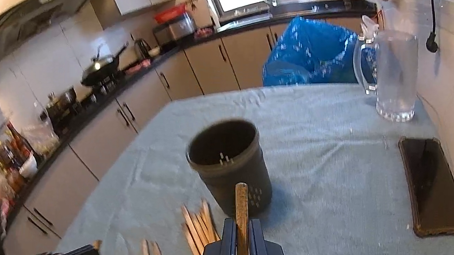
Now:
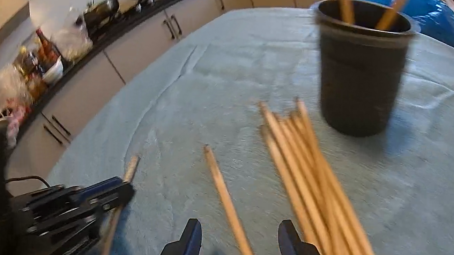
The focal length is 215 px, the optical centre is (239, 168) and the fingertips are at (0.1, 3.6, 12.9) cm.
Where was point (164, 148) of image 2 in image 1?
[128, 245]
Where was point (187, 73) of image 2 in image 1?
[136, 180]
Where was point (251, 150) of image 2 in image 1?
[178, 241]
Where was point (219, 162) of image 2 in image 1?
[161, 252]
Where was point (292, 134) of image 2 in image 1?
[201, 227]
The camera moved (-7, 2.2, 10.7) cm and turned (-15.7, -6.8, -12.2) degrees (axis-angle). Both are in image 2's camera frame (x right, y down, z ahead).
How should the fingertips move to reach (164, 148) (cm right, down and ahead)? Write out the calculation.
Same point in image 1: (128, 245)
Lens distortion: too large to triangulate
Estimated depth ≈ 22.0 cm
Right of the camera ≈ -8.0 cm
Down from the camera ≈ -2.1 cm
From the fingertips = (right, down, depth) - fingertips = (-8.0, -2.1, 22.0) - (0.1, 3.6, 12.9) = (-8.1, -5.7, 9.1) cm
Between the fingers? no
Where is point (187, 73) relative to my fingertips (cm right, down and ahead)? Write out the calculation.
Same point in image 1: (136, 180)
Lens distortion: too large to triangulate
Estimated depth ≈ 30.4 cm
Right of the camera ≈ -8.0 cm
Down from the camera ≈ -14.8 cm
From the fingertips = (right, down, depth) - fingertips = (-8.0, -14.8, 30.4) - (0.1, 3.6, 12.9) = (-8.1, -18.4, 17.5) cm
Between the fingers? no
